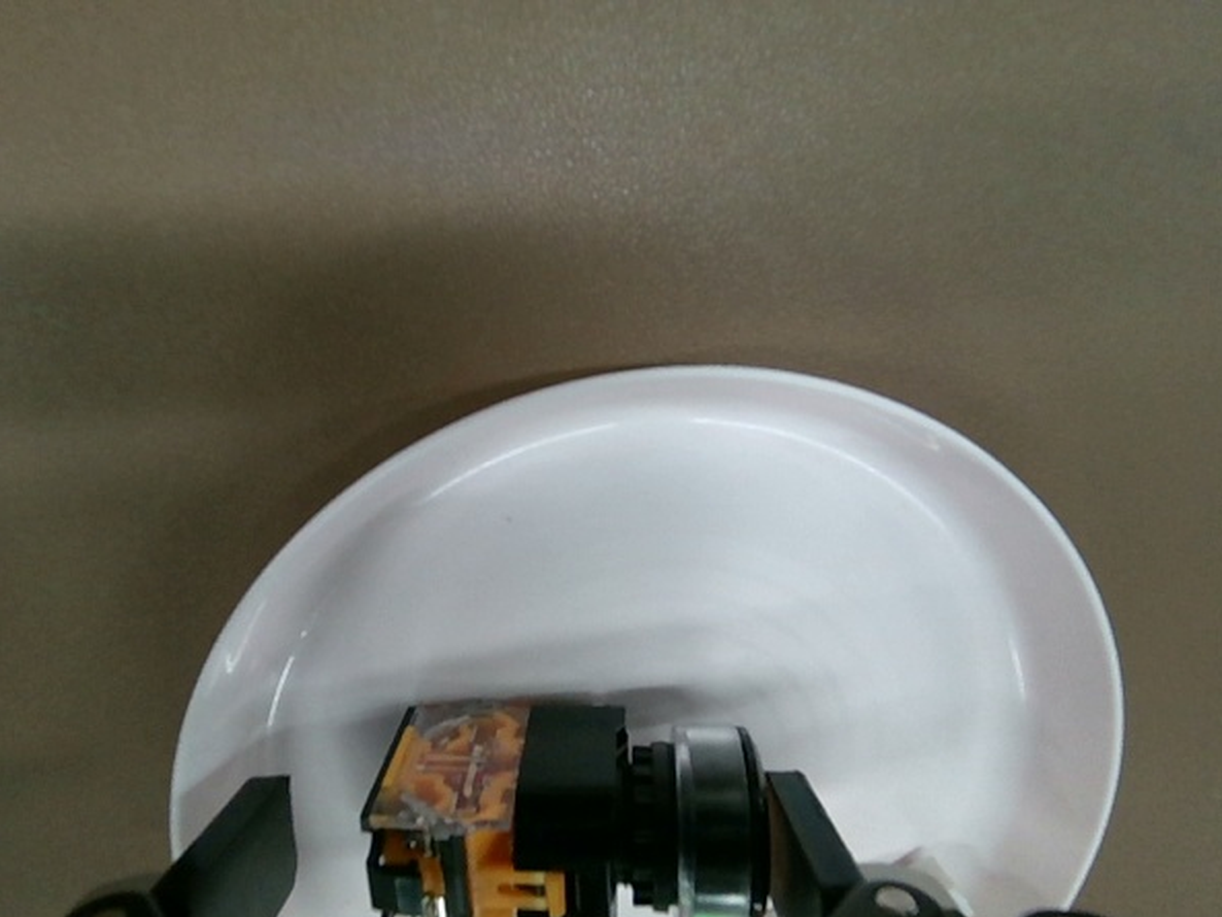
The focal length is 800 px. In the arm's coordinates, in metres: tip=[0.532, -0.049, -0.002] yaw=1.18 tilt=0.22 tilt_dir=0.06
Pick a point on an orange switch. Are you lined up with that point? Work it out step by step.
Orange switch: pixel (536, 827)
Spot straight below the gripper: (527, 788)
Error right in the image ≈ 0.001 m
Error up in the image ≈ 0.016 m, after correcting for the viewing angle (in raw pixels, the point is below the landing spot)
Image right, in the arm's axes = (cos(yaw), sin(yaw)) = (cos(1.18), sin(1.18)) = (0.381, 0.925)
Image up, in the arm's axes = (-sin(yaw), cos(yaw)) = (-0.925, 0.381)
Move = error right × image right + error up × image up = 0.001 × (0.381, 0.925) + 0.016 × (-0.925, 0.381) = (-0.014, 0.007) m
Goal = tip + move = (0.532, -0.049) + (-0.014, 0.007) = (0.518, -0.042) m
Length of the move = √((-0.014)² + 0.007²) = 0.016 m
Lined up (within 0.02 m)? 0.016 < 0.02, so yes
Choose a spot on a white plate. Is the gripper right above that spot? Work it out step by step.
White plate: pixel (740, 474)
Spot straight below the gripper: (527, 788)
Error right in the image ≈ 0.041 m
Error up in the image ≈ 0.066 m
Image right, in the arm's axes = (cos(yaw), sin(yaw)) = (cos(1.18), sin(1.18)) = (0.381, 0.925)
Image up, in the arm's axes = (-sin(yaw), cos(yaw)) = (-0.925, 0.381)
Move = error right × image right + error up × image up = 0.041 × (0.381, 0.925) + 0.066 × (-0.925, 0.381) = (-0.045, 0.063) m
Goal = tip + move = (0.532, -0.049) + (-0.045, 0.063) = (0.487, 0.014) m
Length of the move = √((-0.045)² + 0.063²) = 0.077 m
Lined up (within 0.02 m)? 0.077 ≥ 0.02, so no
